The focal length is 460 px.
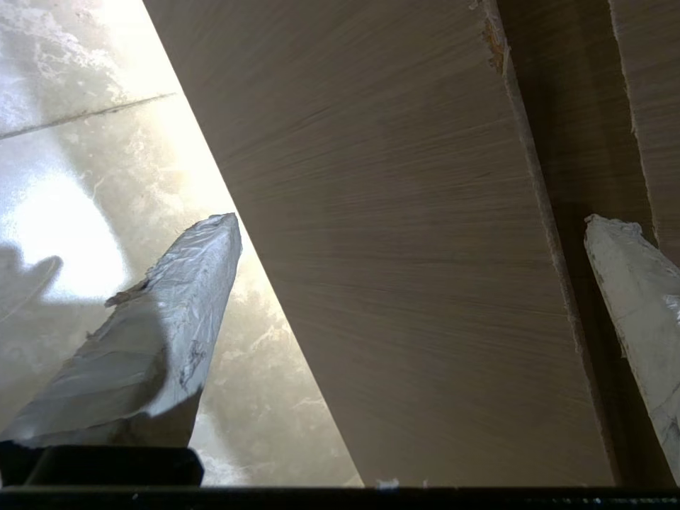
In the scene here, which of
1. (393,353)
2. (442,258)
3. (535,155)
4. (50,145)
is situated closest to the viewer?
(535,155)

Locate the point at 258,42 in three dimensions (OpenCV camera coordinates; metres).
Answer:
(-0.040, -0.104, 0.230)

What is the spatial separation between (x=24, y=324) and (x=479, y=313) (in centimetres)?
45.6

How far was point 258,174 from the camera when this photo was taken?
0.297 metres

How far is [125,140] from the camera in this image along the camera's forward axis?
51.2 centimetres

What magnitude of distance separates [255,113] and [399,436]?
227mm

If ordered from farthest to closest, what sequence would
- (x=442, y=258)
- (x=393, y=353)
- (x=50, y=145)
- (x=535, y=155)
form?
(x=50, y=145) > (x=393, y=353) > (x=442, y=258) > (x=535, y=155)

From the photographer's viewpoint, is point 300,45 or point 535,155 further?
point 300,45

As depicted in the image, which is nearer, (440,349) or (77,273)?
(440,349)

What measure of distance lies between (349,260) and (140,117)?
1.235 feet

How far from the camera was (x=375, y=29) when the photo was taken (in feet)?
0.543

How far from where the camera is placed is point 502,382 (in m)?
0.202

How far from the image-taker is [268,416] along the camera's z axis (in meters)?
0.599

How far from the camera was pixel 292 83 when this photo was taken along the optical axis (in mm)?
223

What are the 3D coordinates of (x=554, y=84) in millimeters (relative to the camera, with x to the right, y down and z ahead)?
(62, -49, 127)

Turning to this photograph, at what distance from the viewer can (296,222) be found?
0.935ft

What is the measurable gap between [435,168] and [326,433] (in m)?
0.556

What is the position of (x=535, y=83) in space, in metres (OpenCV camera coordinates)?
(0.058, -0.051, 0.132)

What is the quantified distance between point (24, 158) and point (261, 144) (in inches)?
12.66

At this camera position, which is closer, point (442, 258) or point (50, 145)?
point (442, 258)

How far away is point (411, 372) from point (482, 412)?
0.157ft

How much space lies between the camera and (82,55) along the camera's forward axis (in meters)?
0.491

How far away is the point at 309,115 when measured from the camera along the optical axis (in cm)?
22.4
